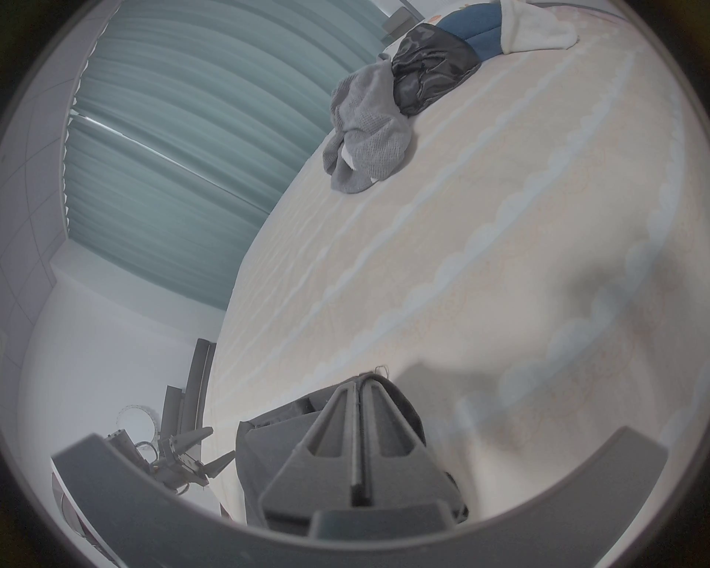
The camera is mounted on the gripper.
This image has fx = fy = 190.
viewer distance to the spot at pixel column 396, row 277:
15.0 centimeters
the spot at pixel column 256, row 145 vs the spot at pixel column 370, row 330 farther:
the spot at pixel column 256, row 145
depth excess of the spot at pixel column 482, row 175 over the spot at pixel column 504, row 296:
3.2 centimeters
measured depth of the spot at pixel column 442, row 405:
8.9 centimeters
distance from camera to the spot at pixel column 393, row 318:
13.7 centimeters
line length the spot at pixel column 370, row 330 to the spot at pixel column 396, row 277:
4.6 centimeters
